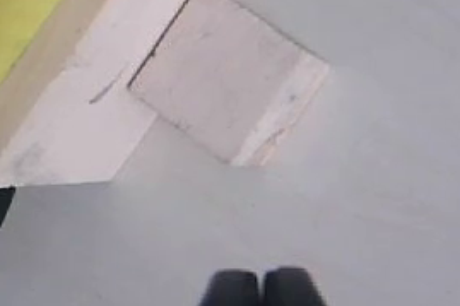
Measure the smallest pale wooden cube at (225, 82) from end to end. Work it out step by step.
Physical span ≈ 3.9 cm
Opposite edges: (188, 135), (268, 23)
Span in the image = √((268 - 188)² + (135 - 23)²) = 138 px
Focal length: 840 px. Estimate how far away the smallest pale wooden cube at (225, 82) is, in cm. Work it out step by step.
Distance = focal length · physical span / span in the image = 840 · 3.9 / 138 = 23.7 cm
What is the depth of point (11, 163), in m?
0.217
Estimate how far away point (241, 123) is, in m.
0.237
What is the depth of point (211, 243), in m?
0.280
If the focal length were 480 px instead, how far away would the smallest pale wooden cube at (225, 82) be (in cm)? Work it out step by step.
Distance = focal length · physical span / span in the image = 480 · 3.9 / 138 = 13.6 cm
